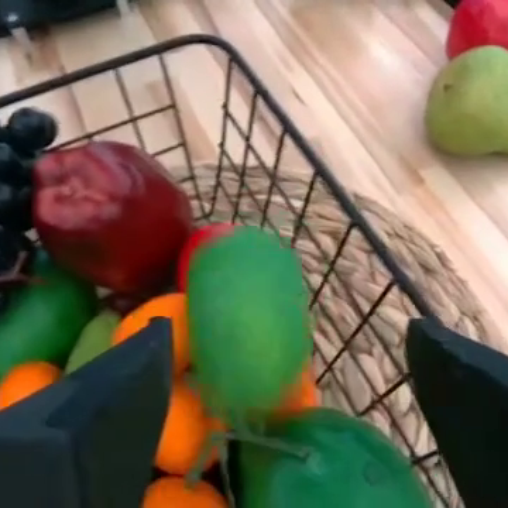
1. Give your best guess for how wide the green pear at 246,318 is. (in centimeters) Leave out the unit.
4.1
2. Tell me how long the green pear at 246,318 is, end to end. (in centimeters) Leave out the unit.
7.0
